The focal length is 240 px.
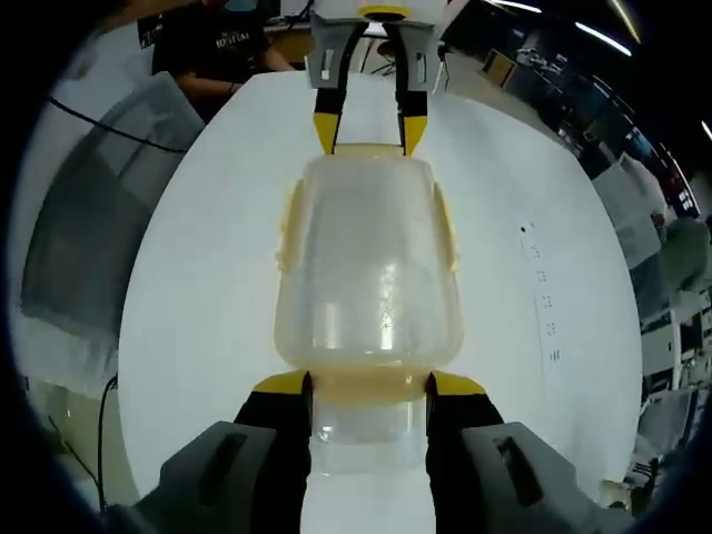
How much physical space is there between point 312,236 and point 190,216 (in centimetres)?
23.6

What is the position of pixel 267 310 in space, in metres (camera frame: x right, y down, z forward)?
(-0.099, 0.040, 0.223)

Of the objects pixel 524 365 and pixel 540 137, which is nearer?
pixel 524 365

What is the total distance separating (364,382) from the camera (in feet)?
0.358

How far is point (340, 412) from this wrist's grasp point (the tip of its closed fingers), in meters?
0.111

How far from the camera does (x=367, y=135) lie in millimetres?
352

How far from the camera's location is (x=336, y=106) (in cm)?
15.3

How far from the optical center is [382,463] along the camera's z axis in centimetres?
17.8

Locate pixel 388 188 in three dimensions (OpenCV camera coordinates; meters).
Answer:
(0.017, -0.057, 0.154)

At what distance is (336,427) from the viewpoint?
18.9cm

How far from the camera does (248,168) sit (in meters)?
0.291

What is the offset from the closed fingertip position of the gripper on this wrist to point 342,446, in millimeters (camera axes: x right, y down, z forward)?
(-33, 115, 53)

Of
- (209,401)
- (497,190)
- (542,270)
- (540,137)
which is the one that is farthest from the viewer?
(540,137)

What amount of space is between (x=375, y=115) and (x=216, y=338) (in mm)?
452

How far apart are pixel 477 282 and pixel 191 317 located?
340 mm

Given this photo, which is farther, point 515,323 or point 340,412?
point 515,323

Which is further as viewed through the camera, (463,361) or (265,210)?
(265,210)

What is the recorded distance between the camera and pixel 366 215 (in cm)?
14.7

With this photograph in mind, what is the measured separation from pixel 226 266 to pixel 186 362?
0.119 metres

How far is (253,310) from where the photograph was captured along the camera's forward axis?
0.722 feet

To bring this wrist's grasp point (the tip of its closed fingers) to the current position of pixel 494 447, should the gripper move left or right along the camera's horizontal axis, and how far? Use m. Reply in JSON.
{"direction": "right", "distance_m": 0.027}

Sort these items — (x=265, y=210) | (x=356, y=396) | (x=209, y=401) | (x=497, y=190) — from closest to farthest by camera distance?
(x=356, y=396) < (x=209, y=401) < (x=265, y=210) < (x=497, y=190)

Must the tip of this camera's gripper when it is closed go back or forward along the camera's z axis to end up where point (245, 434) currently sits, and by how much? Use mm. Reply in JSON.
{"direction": "back", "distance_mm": 74}

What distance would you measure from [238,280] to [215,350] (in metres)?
0.080

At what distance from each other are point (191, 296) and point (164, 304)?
0.148 ft

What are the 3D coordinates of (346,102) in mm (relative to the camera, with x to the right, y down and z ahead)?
(-37, -347, 395)

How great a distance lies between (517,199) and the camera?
1.170 ft
